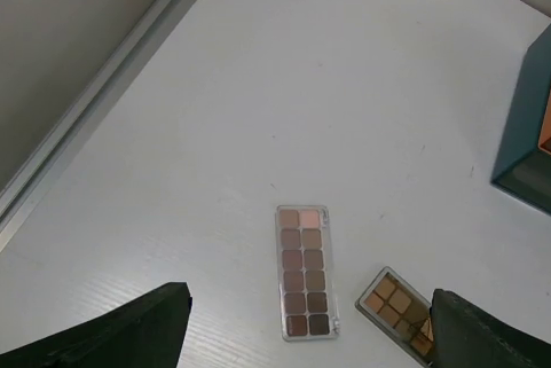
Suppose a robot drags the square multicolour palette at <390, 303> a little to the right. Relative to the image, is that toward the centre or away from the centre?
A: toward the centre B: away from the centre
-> B
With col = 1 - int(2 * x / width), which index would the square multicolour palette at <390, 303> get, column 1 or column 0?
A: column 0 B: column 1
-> A
